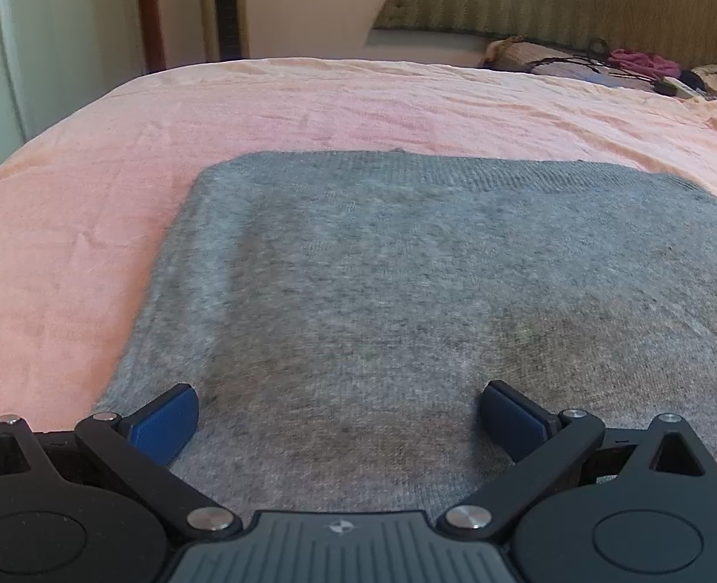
i need the depth for point [23, 155]
[A] 20.3cm [B] 35.1cm
Answer: [B]
i need the depth for point [211, 361]
[A] 6.5cm [B] 10.0cm [C] 15.4cm [D] 4.3cm
Answer: [C]
i need the depth for point [622, 9]
[A] 112.1cm [B] 220.2cm
Answer: [A]
i need the depth for point [367, 83]
[A] 32.5cm [B] 51.2cm
Answer: [B]
